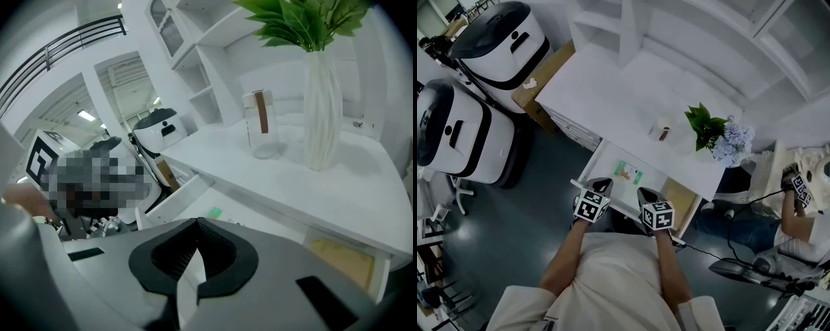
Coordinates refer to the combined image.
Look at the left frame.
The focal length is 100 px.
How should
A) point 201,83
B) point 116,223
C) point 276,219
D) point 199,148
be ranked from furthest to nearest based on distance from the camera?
point 116,223 → point 201,83 → point 199,148 → point 276,219

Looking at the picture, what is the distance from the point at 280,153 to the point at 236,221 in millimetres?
221

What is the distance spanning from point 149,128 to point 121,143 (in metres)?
0.314

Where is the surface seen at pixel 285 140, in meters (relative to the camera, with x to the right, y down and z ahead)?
(0.249, -0.077, 0.288)

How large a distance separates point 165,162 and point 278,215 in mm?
784

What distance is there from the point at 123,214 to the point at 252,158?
1249mm

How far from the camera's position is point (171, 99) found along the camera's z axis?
1262 mm

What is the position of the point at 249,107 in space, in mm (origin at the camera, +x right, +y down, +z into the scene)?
(93, -124, 202)

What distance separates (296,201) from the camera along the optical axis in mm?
139

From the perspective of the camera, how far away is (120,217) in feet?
2.778

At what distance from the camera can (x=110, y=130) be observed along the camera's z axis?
3.828ft

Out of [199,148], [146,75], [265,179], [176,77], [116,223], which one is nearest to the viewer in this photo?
[265,179]

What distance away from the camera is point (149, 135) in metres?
0.954

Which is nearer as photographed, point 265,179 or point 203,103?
point 265,179

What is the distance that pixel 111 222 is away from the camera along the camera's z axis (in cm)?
110.0

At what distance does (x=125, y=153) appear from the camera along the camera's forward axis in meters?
0.866

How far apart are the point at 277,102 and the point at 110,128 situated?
6.317ft

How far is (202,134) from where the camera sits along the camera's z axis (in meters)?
0.668

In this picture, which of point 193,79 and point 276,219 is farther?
point 193,79

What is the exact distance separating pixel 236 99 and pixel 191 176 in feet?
1.845

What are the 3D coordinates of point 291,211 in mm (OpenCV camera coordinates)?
(136, 72, 137)

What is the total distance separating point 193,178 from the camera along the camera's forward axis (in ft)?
1.239
